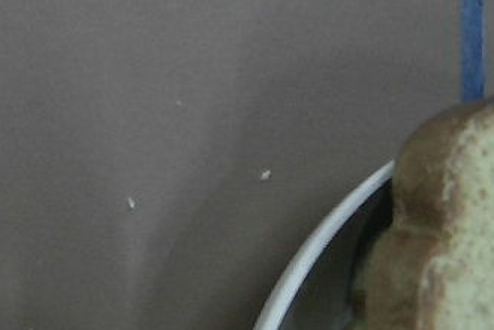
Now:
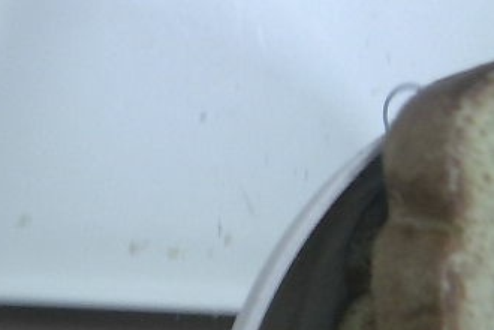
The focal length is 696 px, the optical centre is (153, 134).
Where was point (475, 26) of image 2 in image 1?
out of view
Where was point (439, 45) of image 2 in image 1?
out of view
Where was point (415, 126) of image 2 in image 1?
on the gripper
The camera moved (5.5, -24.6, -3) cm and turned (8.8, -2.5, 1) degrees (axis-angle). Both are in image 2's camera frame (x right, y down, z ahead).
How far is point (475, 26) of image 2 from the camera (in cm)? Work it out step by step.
Same point in image 1: out of view, so can't triangulate
Estimated depth ≈ 36.0 cm
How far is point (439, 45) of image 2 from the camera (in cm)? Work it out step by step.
Same point in image 1: out of view, so can't triangulate
Estimated depth ≈ 34.9 cm
